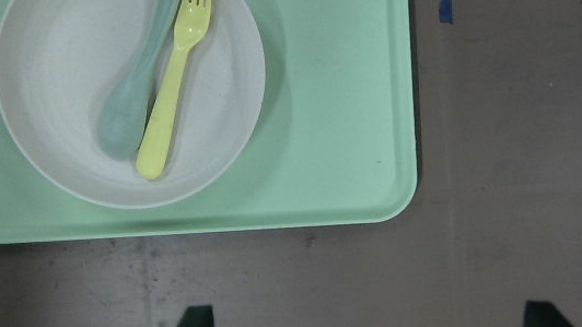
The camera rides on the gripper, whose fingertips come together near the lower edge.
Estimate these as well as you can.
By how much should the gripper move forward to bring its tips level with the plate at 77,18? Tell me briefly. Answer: Looks like 22.8 cm.
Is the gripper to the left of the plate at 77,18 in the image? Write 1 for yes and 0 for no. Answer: 0
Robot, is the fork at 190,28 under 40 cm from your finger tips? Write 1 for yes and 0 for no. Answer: 1
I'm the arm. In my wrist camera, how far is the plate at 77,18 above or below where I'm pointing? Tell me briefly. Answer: 12.4 cm up relative to the gripper axis.
